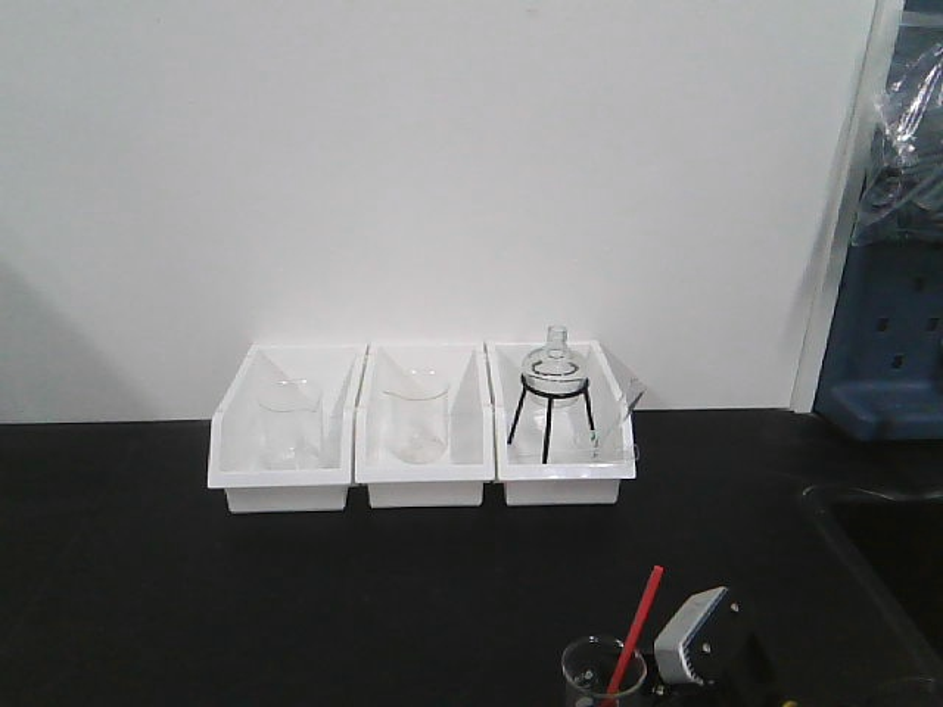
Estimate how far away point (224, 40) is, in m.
0.828
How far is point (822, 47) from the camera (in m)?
0.855
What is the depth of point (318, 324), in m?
0.968
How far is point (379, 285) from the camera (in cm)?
95.1
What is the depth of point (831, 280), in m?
0.960
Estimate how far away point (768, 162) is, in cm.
90.9
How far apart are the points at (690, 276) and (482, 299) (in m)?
0.277
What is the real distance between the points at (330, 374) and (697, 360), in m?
0.508
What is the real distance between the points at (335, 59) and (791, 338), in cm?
70.6
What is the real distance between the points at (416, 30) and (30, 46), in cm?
43.1
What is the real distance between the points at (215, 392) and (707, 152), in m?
0.726
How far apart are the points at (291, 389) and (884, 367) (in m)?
0.818
